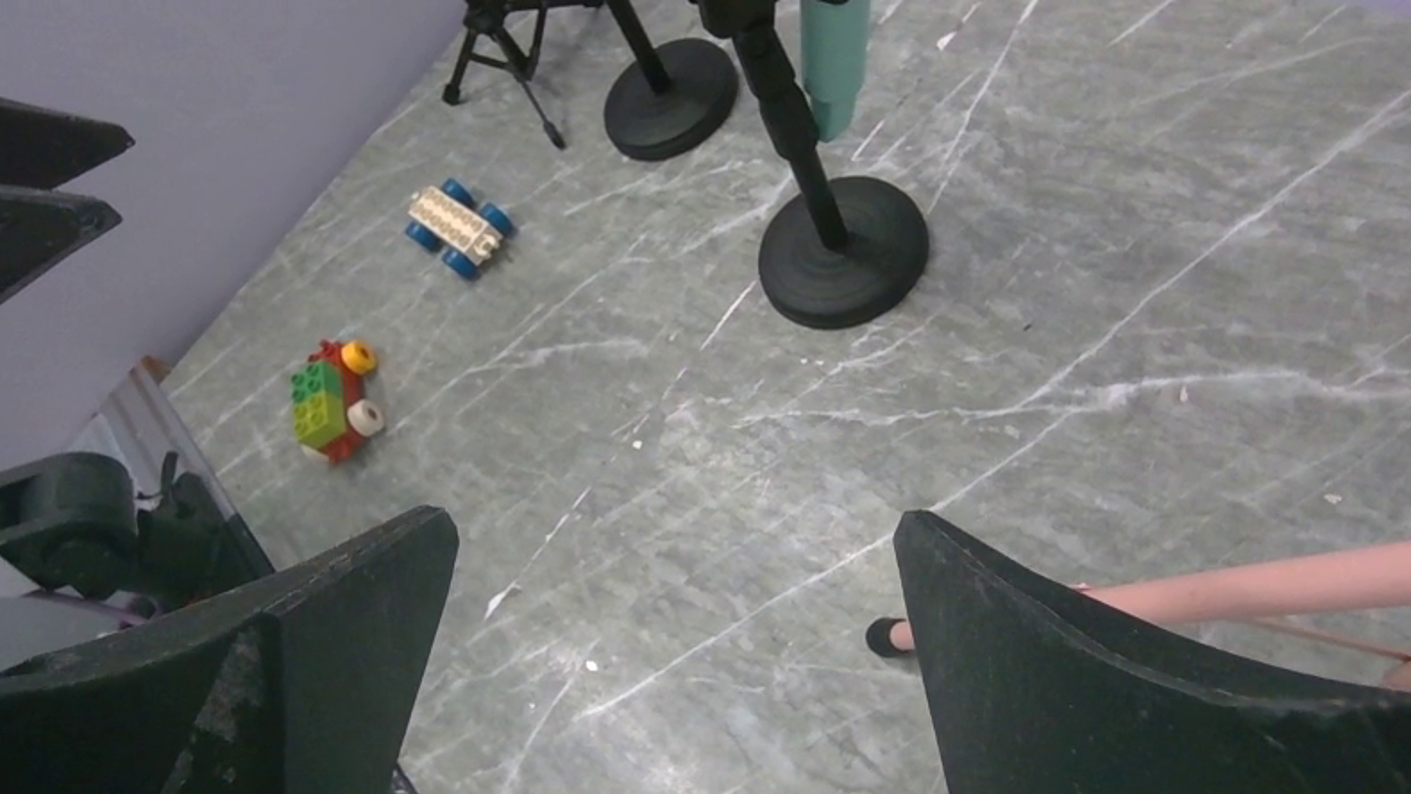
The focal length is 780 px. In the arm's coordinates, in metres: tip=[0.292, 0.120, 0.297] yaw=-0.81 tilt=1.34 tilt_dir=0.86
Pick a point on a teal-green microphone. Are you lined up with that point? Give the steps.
Teal-green microphone: pixel (830, 102)
Where the gripper would land if lowered straight down: (918, 695)
Offset right in the picture ≈ 0.009 m (as if seen from straight overhead; perspective puts the point's pixel left of the landing spot)
Offset up in the picture ≈ 0.270 m
Picture right, in the arm's axes = (cos(yaw), sin(yaw)) = (cos(-0.81), sin(-0.81)) = (0.689, -0.724)
Picture up, in the arm's axes = (-sin(yaw), cos(yaw)) = (0.724, 0.689)
Move = offset right × picture right + offset up × picture up = 0.009 × (0.689, -0.724) + 0.270 × (0.724, 0.689) = (0.202, 0.180) m
New position = tip + move = (0.292, 0.120) + (0.202, 0.180) = (0.494, 0.300) m
Distance to move = √(0.202² + 0.180²) = 0.271 m
Lined up (within 0.02 m)? 0.271 ≥ 0.02, so no
